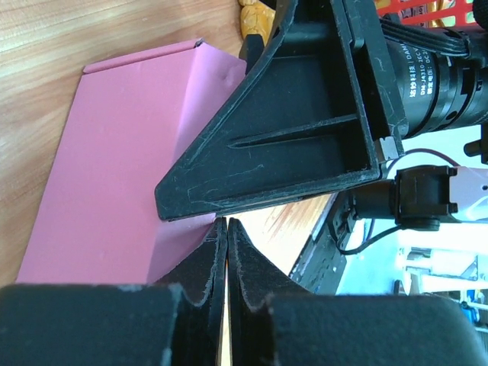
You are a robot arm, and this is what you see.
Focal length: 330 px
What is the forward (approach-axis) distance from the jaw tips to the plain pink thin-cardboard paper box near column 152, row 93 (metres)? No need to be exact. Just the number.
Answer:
0.04
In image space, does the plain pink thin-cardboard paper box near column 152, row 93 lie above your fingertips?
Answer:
yes
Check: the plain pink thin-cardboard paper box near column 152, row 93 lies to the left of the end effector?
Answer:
yes
